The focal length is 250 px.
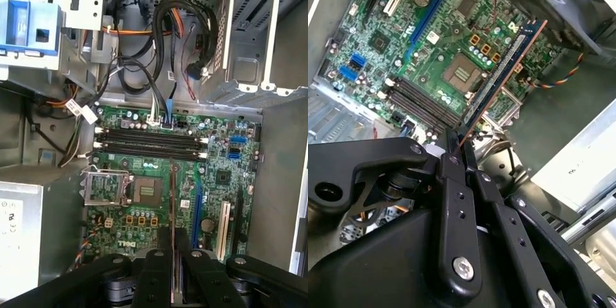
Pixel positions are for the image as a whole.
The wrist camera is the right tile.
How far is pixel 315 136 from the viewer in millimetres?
265

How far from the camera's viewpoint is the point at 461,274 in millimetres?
61

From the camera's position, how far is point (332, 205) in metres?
0.06

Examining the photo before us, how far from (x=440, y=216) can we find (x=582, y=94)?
0.24 meters

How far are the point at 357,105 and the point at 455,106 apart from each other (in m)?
0.14

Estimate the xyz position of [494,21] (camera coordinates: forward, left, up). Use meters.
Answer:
(0.320, -0.040, 0.166)

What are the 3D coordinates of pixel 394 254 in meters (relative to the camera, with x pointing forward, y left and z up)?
(0.064, 0.018, -0.026)

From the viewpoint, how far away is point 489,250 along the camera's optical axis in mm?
83

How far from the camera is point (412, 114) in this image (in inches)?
14.29

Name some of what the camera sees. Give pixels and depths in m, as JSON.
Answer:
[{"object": "ram", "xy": [502, 71], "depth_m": 0.141}]

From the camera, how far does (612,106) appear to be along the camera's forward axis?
233 millimetres

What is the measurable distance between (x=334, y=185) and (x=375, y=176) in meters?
0.02

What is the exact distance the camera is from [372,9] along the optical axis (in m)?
0.30

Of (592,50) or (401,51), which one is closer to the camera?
(592,50)

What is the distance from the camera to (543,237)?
0.10 m

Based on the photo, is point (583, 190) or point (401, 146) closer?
point (401, 146)

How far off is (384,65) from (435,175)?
0.27m

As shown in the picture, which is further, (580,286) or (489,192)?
(489,192)
